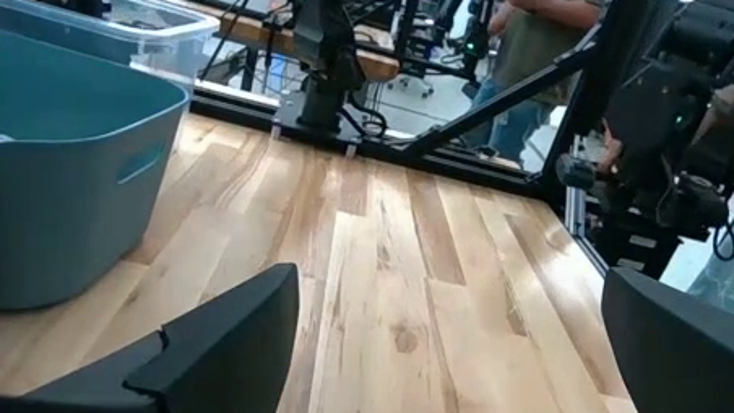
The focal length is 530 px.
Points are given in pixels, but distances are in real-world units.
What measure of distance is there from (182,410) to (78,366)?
0.31 metres

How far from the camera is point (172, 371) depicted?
0.215 ft

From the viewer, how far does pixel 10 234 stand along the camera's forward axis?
0.31 m

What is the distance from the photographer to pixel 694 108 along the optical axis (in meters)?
0.44

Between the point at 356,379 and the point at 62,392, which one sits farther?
the point at 356,379

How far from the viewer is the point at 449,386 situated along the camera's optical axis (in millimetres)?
390

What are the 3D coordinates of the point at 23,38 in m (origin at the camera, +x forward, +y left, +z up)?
(0.448, 0.281, 0.138)

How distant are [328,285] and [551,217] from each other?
0.48 metres

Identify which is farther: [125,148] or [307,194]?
[307,194]

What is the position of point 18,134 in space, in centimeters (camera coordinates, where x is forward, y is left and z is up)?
(47.5, 30.1, 6.3)

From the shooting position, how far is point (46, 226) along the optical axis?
0.32 meters

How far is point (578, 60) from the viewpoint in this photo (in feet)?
2.56

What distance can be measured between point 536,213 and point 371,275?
40.1 centimetres

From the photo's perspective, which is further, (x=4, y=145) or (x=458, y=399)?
(x=458, y=399)

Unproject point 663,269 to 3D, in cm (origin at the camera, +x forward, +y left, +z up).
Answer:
(94.0, -55.4, -11.7)

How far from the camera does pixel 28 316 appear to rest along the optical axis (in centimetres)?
35.0

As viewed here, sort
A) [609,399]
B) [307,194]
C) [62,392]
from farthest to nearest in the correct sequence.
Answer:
[307,194]
[609,399]
[62,392]

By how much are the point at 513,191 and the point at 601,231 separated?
0.19 m

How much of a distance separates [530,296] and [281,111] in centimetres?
49.7

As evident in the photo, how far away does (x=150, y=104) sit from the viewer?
0.45 metres

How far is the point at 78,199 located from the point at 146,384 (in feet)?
0.98

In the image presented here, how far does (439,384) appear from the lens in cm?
39.0

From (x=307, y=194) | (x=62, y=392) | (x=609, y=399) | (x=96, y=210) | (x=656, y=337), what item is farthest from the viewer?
(x=307, y=194)
